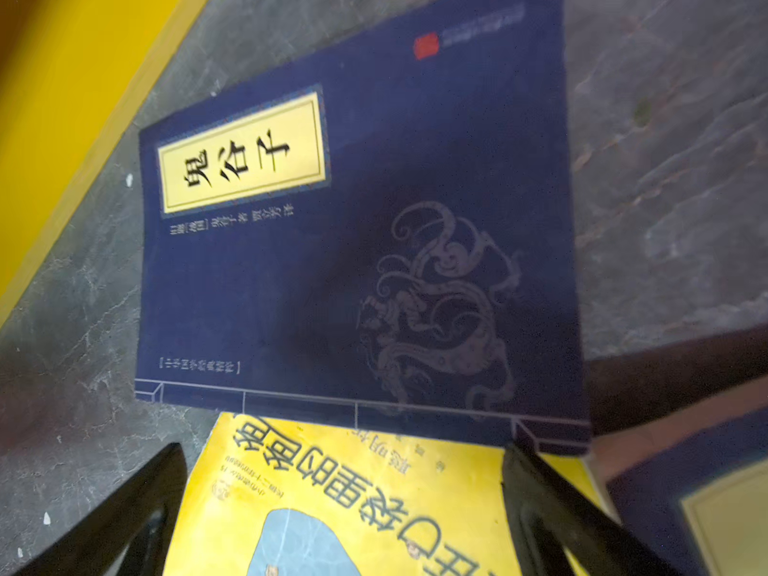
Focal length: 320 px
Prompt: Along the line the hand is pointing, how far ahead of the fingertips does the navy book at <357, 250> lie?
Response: 4.9 cm.

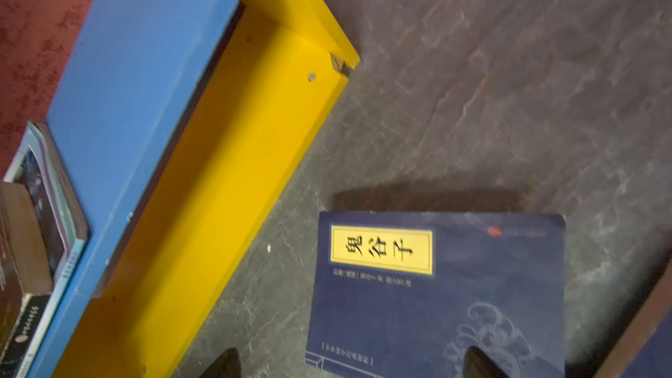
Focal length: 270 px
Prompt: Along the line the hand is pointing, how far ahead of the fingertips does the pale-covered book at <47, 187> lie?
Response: 16.5 cm.

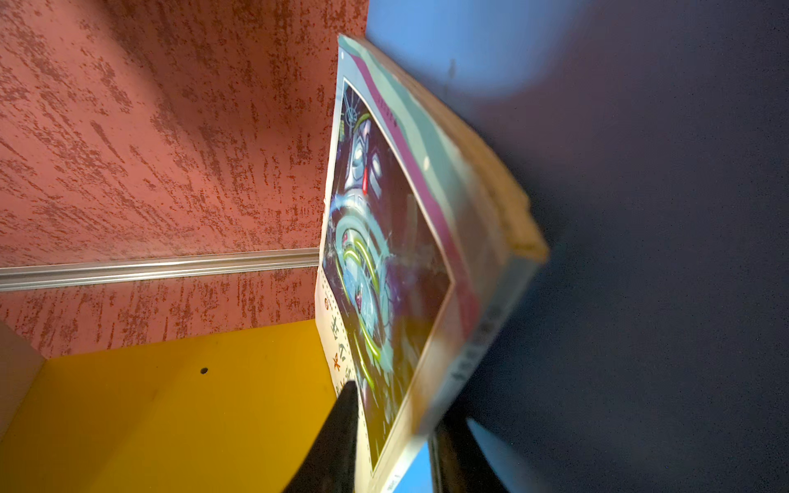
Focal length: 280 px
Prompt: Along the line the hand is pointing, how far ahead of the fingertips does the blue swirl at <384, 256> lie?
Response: 4.4 cm.

